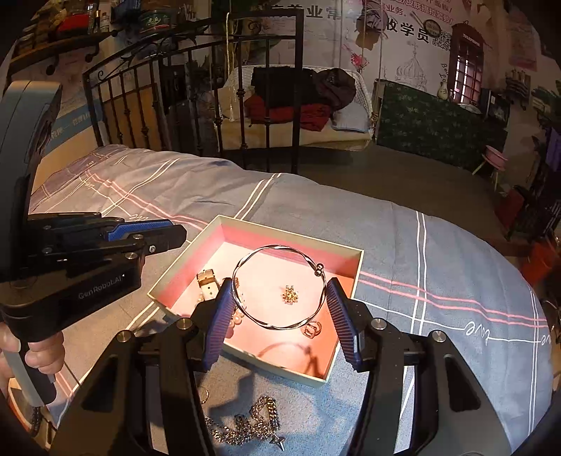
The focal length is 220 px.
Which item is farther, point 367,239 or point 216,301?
point 367,239

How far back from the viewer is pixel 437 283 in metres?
0.24

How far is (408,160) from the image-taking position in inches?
71.72

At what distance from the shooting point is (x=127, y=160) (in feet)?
1.86

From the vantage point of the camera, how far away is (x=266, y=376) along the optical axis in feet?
0.57

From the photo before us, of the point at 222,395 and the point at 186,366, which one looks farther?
the point at 222,395

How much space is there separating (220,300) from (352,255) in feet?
0.60

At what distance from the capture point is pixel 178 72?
3.789 ft

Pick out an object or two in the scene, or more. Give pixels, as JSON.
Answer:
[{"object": "open box", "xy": [245, 347]}]

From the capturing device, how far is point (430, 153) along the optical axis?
73.85 inches

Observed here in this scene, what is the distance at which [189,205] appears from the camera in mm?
399

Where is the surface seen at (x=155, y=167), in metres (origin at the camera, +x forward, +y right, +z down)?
(0.501, -0.337, -0.159)

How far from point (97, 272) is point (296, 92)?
87.5cm

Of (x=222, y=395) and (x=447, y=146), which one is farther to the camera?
(x=447, y=146)

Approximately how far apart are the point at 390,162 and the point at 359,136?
2.466 ft

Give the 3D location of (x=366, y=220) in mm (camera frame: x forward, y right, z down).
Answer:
(349, 149, -10)

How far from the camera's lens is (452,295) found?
0.22 meters

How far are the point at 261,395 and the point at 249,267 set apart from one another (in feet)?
0.54
